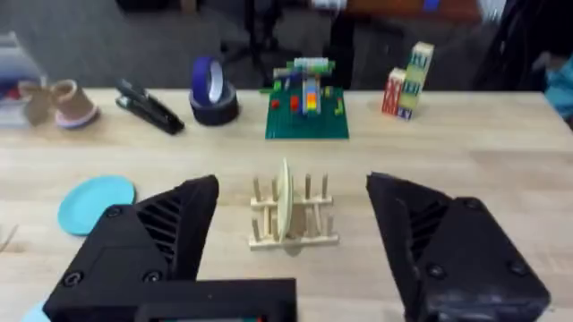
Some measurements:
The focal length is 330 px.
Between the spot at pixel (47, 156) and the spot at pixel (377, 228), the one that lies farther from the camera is the spot at pixel (47, 156).
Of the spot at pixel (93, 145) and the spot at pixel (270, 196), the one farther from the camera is the spot at pixel (93, 145).
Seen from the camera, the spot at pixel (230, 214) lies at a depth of 512 millimetres.
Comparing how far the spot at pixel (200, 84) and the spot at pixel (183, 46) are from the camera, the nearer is the spot at pixel (200, 84).
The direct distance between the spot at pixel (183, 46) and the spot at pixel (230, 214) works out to 2531 millimetres.
